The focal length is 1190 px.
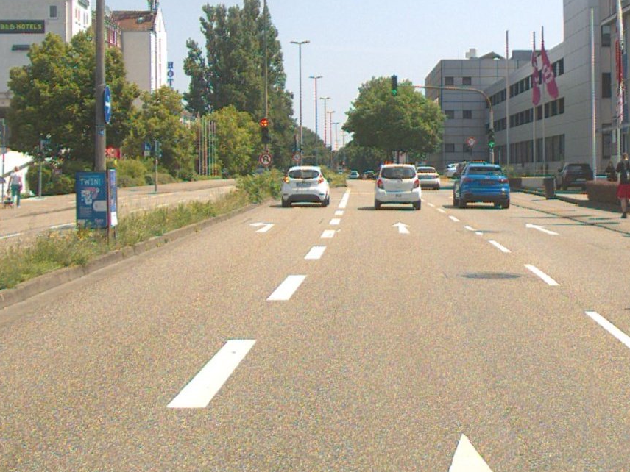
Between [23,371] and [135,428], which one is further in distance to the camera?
[23,371]

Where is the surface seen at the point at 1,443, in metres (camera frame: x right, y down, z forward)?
(-1.71, 1.08, 6.80)

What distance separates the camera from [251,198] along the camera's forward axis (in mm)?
43594

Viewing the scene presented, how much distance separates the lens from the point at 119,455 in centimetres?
663

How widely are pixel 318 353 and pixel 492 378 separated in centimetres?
180

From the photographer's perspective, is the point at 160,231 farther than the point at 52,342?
Yes

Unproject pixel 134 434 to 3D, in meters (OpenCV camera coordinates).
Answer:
(-1.02, 1.08, 7.04)

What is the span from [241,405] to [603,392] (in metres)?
2.49

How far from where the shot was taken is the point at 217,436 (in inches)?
273

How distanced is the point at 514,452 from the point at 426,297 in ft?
24.7

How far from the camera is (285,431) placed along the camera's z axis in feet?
23.3

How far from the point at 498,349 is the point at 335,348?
1.38 metres

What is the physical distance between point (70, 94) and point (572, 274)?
220 ft

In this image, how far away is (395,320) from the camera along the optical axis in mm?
11862

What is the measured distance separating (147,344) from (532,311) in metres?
4.28

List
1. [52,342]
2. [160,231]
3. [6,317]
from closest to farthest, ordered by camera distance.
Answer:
1. [52,342]
2. [6,317]
3. [160,231]

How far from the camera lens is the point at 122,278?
16.2m

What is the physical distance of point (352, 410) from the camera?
7535mm

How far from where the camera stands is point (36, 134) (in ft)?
266

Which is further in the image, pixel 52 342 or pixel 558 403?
pixel 52 342

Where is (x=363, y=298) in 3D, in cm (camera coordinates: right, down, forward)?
(56, 69, 1375)

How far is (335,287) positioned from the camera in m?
15.1

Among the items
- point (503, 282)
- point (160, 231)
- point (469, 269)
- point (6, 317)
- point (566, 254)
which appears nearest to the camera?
point (6, 317)
